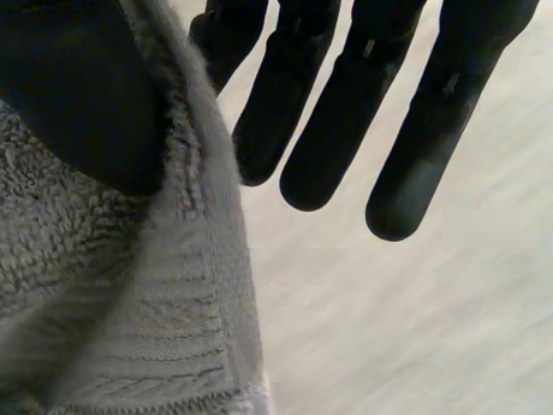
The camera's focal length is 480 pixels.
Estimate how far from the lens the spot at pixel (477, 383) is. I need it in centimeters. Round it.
The depth is 44 cm.
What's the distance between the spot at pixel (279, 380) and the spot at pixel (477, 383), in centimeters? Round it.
My estimate is 19 cm.
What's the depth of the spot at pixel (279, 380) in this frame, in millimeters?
The depth is 473 mm.
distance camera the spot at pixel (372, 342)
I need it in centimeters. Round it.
46 cm.
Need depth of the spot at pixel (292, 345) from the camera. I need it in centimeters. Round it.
It's roughly 47 cm from the lens.
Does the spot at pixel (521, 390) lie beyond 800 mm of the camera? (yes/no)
no
